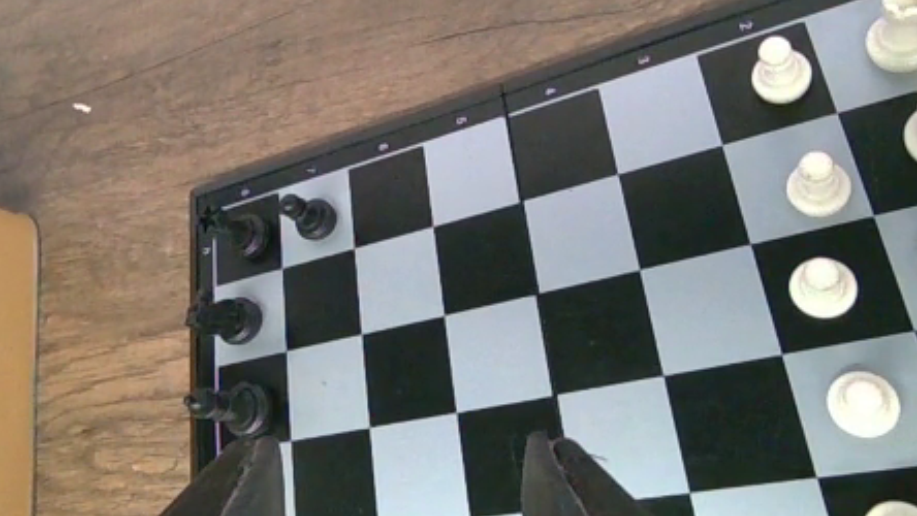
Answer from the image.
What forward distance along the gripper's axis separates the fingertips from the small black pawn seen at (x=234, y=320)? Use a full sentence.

Moving straight along its axis, the tool tip reaches the level of the small black pawn seen at (x=234, y=320) after 6.8 inches.

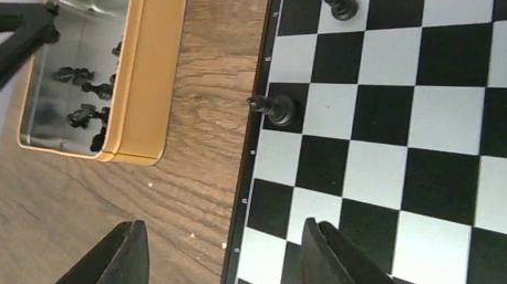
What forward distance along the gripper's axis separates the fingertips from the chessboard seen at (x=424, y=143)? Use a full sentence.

Moving straight along its axis, the tool tip reaches the level of the chessboard seen at (x=424, y=143) after 4.3 inches.

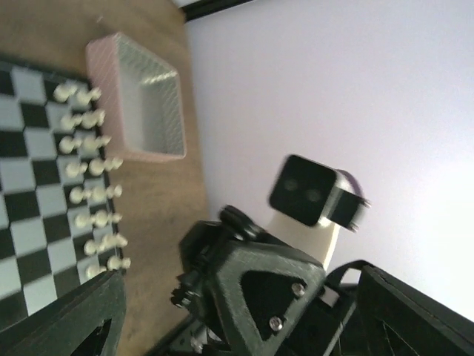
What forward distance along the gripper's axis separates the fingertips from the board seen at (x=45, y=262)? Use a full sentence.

Moving straight along its axis, the tool tip reaches the level of the board seen at (x=45, y=262) after 6.6 inches.

